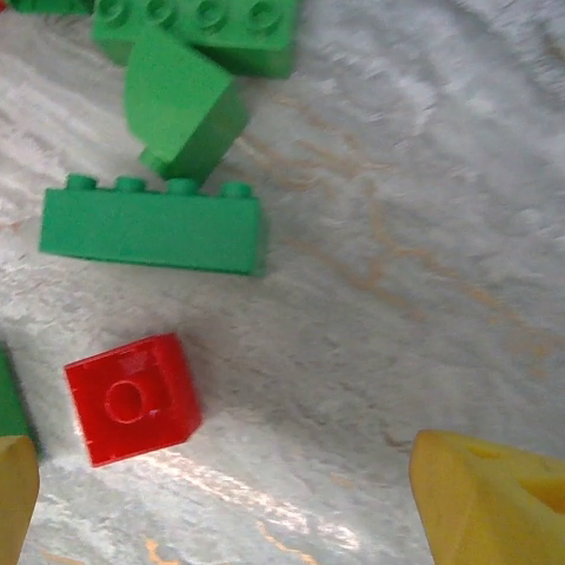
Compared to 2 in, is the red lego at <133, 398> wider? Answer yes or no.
No

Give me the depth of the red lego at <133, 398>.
About 5 in

